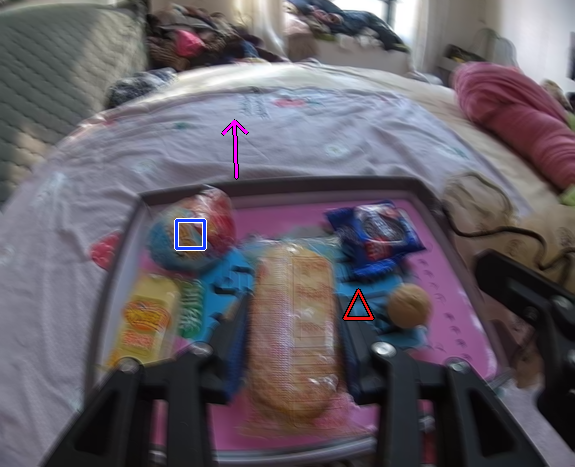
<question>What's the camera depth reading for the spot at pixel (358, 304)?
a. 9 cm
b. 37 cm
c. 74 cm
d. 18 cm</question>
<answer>d</answer>
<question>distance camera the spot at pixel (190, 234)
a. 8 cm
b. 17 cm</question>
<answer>b</answer>
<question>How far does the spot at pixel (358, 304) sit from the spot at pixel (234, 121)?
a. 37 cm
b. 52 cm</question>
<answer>a</answer>
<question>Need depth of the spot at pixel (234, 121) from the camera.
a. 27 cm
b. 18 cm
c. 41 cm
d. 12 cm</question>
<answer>c</answer>
